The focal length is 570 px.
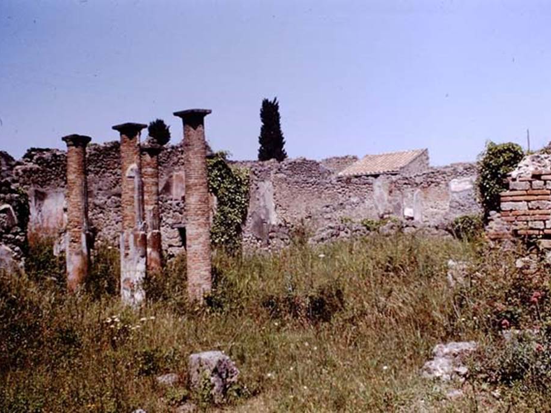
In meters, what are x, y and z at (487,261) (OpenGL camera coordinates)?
(3.24, -0.84, -8.69)

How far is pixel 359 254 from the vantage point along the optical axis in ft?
37.8

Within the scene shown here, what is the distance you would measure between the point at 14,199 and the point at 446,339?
8345mm

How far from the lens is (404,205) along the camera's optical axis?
24.6m

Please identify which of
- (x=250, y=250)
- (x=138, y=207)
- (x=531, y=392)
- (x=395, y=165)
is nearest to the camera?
(x=531, y=392)

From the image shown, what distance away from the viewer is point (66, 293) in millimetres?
10141

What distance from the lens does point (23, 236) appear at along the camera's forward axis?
11.3 meters

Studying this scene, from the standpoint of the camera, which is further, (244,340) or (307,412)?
(244,340)

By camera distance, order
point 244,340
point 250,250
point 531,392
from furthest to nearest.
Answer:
point 250,250
point 244,340
point 531,392

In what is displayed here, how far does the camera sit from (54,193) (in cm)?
1764

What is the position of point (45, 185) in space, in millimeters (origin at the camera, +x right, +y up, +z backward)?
(-7002, 644, -17586)

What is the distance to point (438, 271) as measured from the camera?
9.35 meters

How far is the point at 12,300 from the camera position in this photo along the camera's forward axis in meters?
8.86

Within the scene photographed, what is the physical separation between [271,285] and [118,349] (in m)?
3.59

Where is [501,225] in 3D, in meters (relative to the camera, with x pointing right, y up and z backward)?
(3.72, -0.32, -9.37)

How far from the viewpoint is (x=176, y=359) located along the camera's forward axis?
720cm

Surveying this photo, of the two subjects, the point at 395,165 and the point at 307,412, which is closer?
the point at 307,412

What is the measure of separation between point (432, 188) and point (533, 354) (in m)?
19.4

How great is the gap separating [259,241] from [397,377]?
1175 centimetres

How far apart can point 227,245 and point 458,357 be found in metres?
11.1

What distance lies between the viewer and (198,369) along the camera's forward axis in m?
6.60

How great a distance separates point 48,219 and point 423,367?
1409cm

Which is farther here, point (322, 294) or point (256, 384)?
point (322, 294)
